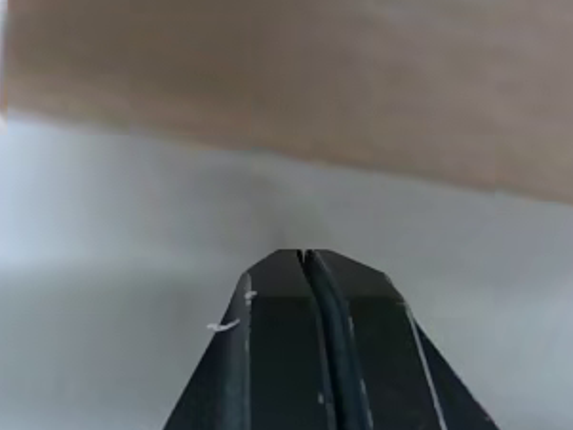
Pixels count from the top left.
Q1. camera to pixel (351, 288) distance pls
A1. 72 mm

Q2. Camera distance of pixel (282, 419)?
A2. 60 mm

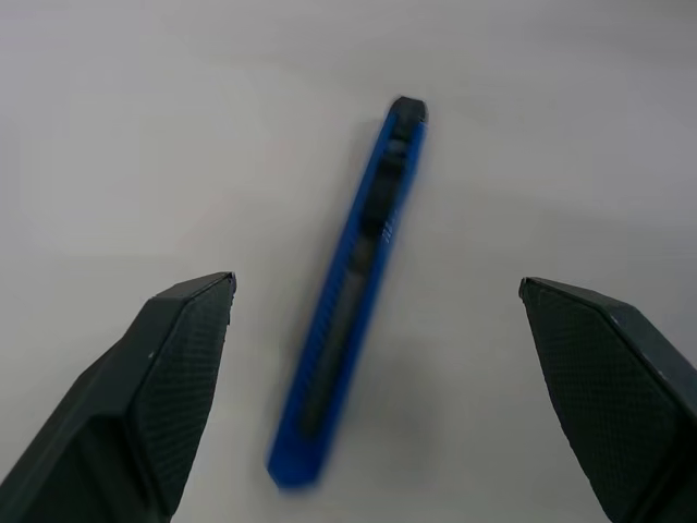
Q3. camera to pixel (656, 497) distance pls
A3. 60 mm

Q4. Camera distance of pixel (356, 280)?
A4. 122 mm

